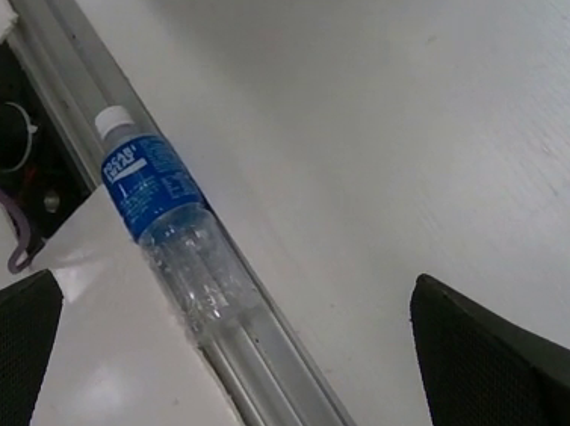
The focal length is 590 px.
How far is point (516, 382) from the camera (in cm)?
8.9
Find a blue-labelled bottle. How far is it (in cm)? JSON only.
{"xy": [159, 201], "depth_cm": 44.8}
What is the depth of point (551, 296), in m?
0.349
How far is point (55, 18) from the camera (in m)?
0.562
